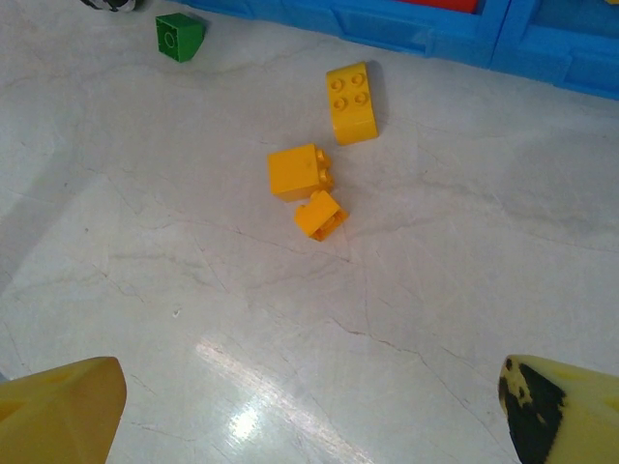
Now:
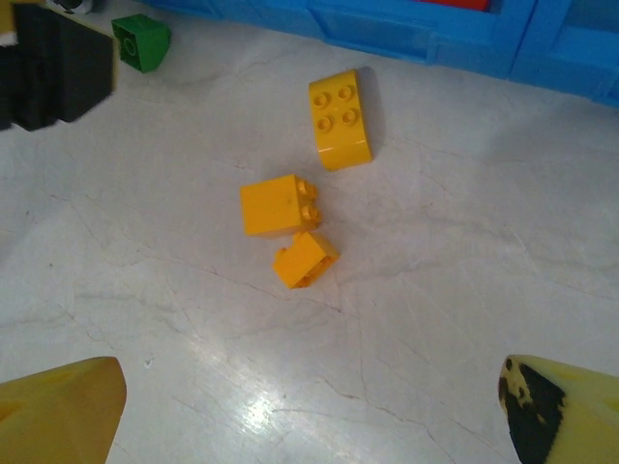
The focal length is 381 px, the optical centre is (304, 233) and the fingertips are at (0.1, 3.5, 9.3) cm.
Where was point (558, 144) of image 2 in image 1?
[528, 122]
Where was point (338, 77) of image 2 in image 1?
[351, 67]
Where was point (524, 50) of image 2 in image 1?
[500, 43]
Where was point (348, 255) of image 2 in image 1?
[356, 214]
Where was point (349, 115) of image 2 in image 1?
[360, 97]
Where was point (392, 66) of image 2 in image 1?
[395, 59]
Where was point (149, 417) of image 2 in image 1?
[176, 360]
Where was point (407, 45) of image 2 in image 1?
[409, 41]
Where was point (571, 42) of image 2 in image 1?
[535, 37]
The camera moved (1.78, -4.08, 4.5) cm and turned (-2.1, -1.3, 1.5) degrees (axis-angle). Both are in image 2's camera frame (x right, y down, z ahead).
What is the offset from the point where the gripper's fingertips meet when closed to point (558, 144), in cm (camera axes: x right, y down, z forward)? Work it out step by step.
Same point in image 1: (528, 122)
Lens distortion: small
With the camera's turn undone = (528, 122) rotated by (2.1, 1.3, -1.5) degrees = (539, 99)
Shift in y = 99 - 144 = -45 px
Pixels from centre = 99 - 233 = -134 px
Depth = (focal length * move down - pixels from centre * move ahead) / shift = (381 * (-4.08) - (-134) * 4.5) / (-45) = (-1554.48 - (-603)) / (-45) = -951.48 / (-45) = 21.1 cm
Right of the camera: about 14.3 cm
Down from the camera: about -5.0 cm
From the fingertips = (right, down, depth) - fingertips = (14.3, -5.0, 21.1) - (0.1, 3.5, 9.3) = (14.2, -8.5, 11.8) cm
Would closing now pinch that exact spot? no
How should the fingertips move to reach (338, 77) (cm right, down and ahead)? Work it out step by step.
Same point in image 1: (351, 67)
Lens distortion: small
With the camera's turn undone = (351, 67) rotated by (2.1, 1.3, -1.5) degrees = (356, 48)
Shift in y = 48 - 77 = -29 px
Pixels from centre = 48 - 233 = -185 px
Depth = (focal length * move down - pixels from centre * move ahead) / shift = (381 * (-4.08) - (-185) * 4.5) / (-29) = (-1554.48 - (-832.5)) / (-29) = -721.98 / (-29) = 24.9 cm
Right of the camera = (x - centre x) * depth / focal length = (338 - 304) * 24.9 / 381 = 2.2 cm
Down from the camera = (y - centre y) * depth / focal length = (77 - 233) * 24.9 / 381 = -10.2 cm
From the fingertips = (right, down, depth) - fingertips = (2.2, -10.2, 24.9) - (0.1, 3.5, 9.3) = (2.1, -13.7, 15.6) cm
Would closing now pinch that exact spot? no
